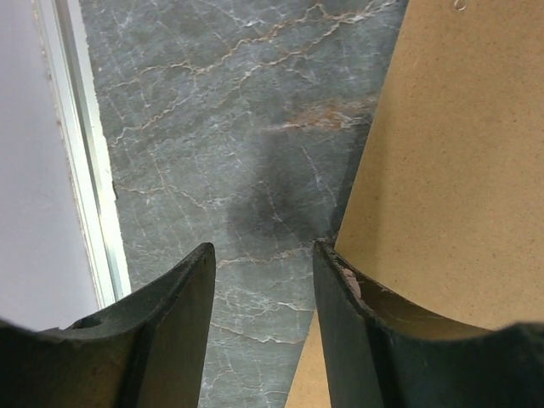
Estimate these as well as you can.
How far is the brown backing board seen at [481, 229] displaced sideways from the gripper fingers, in cm? Use signs: + is left. -> -7.4
